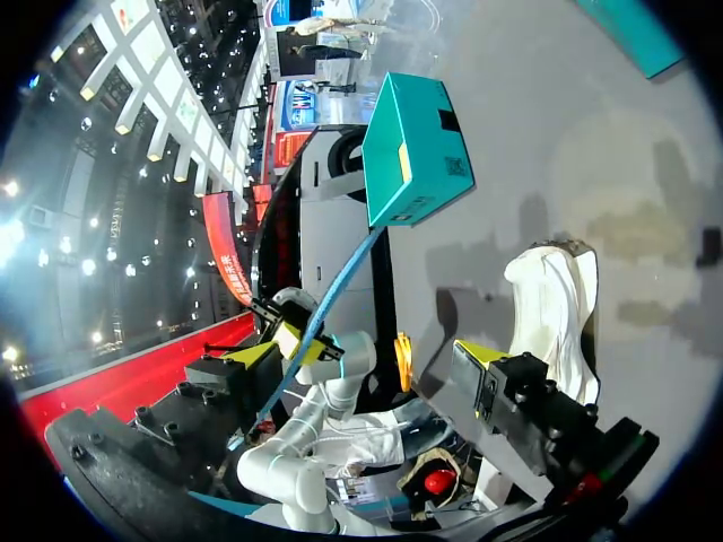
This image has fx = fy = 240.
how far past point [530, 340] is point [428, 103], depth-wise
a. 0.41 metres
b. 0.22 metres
b.
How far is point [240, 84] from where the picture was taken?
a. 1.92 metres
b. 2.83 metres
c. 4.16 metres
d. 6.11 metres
d.
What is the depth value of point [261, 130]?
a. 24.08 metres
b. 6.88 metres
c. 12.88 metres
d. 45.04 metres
b.
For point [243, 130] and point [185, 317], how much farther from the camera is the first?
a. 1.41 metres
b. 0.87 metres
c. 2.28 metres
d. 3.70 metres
a.
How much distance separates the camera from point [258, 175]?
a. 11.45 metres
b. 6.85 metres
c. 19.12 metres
b.
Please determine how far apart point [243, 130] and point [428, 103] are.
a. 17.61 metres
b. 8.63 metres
b.
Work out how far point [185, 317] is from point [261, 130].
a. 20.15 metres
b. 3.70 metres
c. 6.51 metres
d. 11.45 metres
c.
